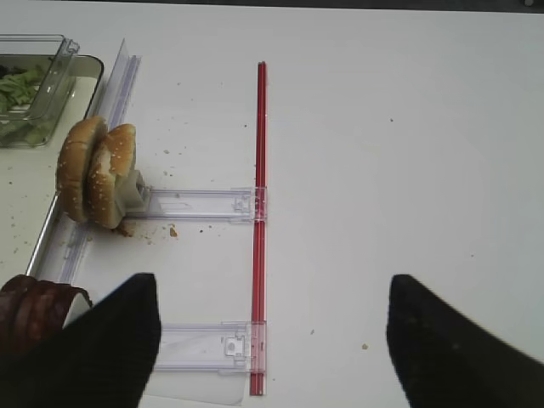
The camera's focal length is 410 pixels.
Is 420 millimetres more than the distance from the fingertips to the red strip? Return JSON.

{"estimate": true}

